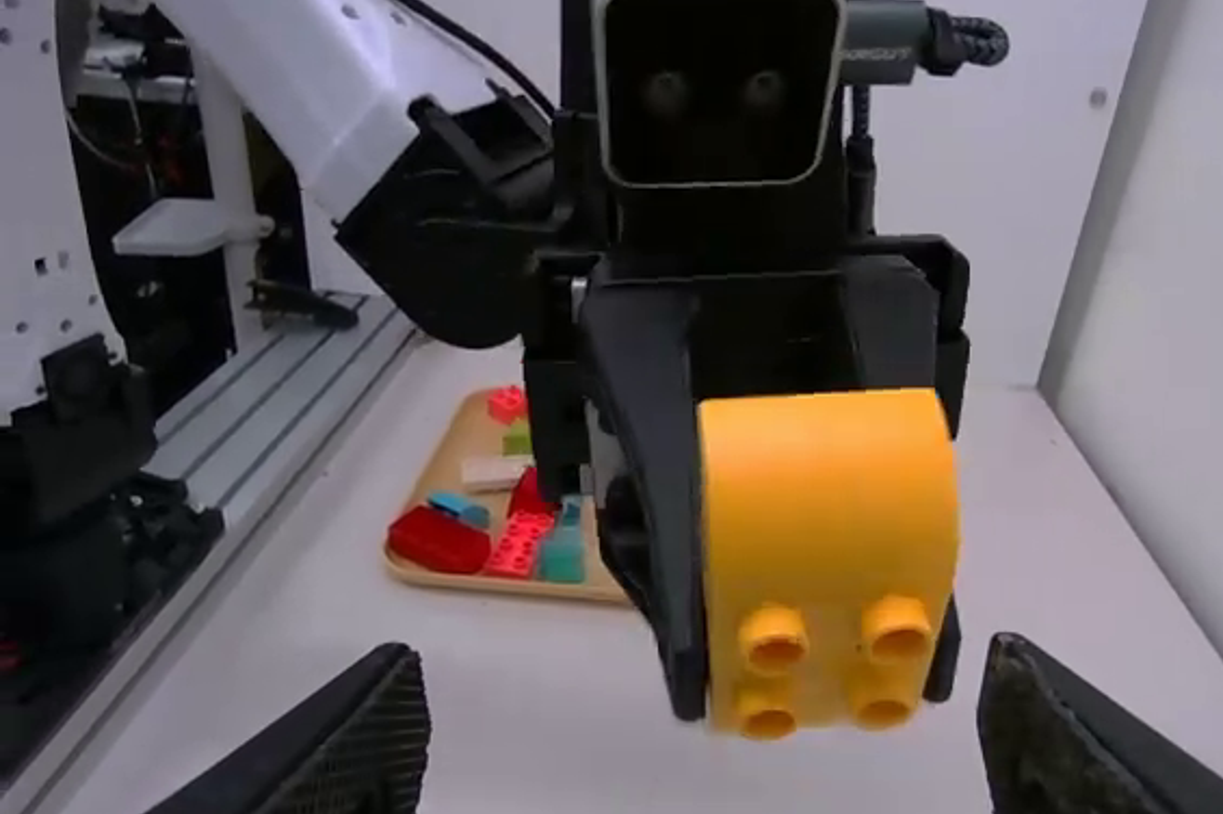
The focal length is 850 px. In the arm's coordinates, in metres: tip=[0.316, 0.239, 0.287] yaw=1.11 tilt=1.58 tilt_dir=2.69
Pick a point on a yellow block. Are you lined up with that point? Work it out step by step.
Yellow block: pixel (830, 488)
Going straight down, the gripper lands: below the picture
Gap right in the picture ~ 0.014 m
Gap up in the picture ~ 0.018 m
Picture right, in the arm's axes = (cos(yaw), sin(yaw)) = (cos(1.11), sin(1.11)) = (0.445, 0.896)
Picture up, in the arm's axes = (-sin(yaw), cos(yaw)) = (-0.896, 0.445)
Move = gap right * picture right + gap up * picture up = 0.014 * (0.445, 0.896) + 0.018 * (-0.896, 0.445) = (-0.010, 0.021) m
Target = tip + move = (0.316, 0.239) + (-0.010, 0.021) = (0.306, 0.260) m
Distance to move = sqrt((-0.010)**2 + 0.021**2) = 0.023 m
Lined up (within 0.02 m)? 0.023 >= 0.02, so no
